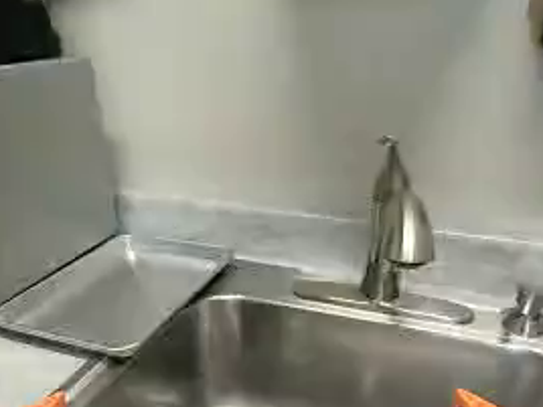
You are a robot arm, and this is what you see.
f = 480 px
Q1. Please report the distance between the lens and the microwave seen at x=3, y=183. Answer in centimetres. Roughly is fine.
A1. Depth: 63 cm.

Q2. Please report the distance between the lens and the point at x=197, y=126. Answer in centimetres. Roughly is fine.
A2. Depth: 83 cm.

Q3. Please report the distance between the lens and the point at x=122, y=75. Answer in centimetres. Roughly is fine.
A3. Depth: 85 cm.

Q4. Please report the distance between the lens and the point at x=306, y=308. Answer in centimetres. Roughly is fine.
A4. Depth: 69 cm.

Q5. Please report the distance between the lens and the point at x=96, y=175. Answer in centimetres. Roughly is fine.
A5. Depth: 81 cm.

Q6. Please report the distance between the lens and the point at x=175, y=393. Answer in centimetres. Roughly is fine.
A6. Depth: 65 cm.

